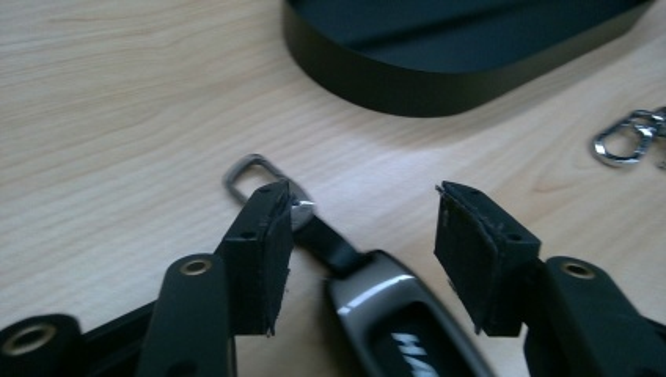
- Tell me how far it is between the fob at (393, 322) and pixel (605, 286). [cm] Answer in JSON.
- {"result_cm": 6.3}
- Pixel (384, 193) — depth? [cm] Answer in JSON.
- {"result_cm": 15.8}
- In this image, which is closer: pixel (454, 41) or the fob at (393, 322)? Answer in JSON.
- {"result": "fob at (393, 322)"}
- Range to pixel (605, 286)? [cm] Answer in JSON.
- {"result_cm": 6.2}
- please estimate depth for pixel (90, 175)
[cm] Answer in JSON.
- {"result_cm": 14.9}
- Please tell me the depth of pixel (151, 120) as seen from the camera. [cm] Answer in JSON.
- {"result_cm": 16.7}
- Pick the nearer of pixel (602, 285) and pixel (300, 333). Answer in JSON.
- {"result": "pixel (602, 285)"}
